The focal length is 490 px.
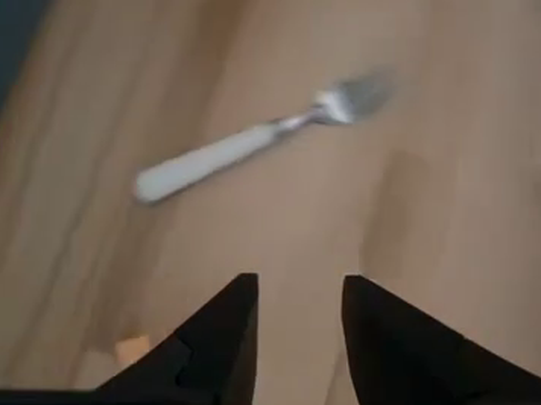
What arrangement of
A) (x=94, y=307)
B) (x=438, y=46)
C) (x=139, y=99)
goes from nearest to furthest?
1. (x=94, y=307)
2. (x=139, y=99)
3. (x=438, y=46)

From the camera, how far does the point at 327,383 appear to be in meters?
0.27

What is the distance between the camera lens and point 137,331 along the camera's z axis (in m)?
0.27

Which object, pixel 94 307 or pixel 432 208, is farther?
pixel 432 208

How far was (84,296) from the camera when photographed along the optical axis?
0.26 m

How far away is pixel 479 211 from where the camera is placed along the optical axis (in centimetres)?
30.4

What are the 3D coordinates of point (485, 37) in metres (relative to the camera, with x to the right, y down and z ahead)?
(0.141, -0.109, 0.327)

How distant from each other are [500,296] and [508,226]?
1.72 inches

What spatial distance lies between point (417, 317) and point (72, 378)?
229 mm

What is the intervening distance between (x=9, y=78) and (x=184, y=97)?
96 millimetres

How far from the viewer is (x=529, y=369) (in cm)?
29.1

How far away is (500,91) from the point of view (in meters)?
0.32

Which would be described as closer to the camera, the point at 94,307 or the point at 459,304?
the point at 94,307

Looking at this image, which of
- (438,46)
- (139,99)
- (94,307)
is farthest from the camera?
(438,46)

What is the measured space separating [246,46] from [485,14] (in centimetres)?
16.2

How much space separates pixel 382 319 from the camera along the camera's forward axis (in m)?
0.08

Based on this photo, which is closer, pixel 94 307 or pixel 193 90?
pixel 94 307

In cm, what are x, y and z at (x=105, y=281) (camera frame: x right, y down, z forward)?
(-9.0, 4.3, 26.7)

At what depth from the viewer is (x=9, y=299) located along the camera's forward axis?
0.850 ft

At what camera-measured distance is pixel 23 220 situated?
26.8 centimetres

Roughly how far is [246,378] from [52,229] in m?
0.22

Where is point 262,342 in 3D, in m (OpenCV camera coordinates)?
(-0.005, 0.078, 0.272)

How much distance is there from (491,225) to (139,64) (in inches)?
9.25
